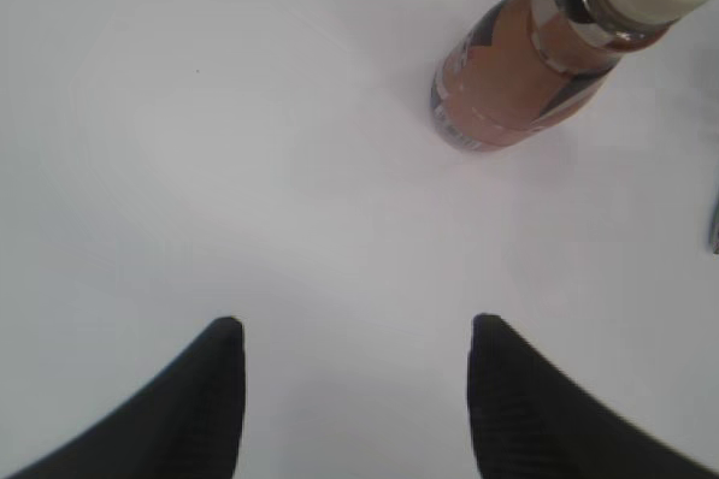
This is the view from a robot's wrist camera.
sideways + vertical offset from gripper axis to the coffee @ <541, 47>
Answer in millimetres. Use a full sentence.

To center the coffee @ <541, 47> on the tool axis, the gripper moves 65 mm right and 49 mm up.

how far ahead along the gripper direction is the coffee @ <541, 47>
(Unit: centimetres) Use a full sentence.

The coffee @ <541, 47> lies ahead of the gripper tips, along the gripper axis, by 11.4 cm.

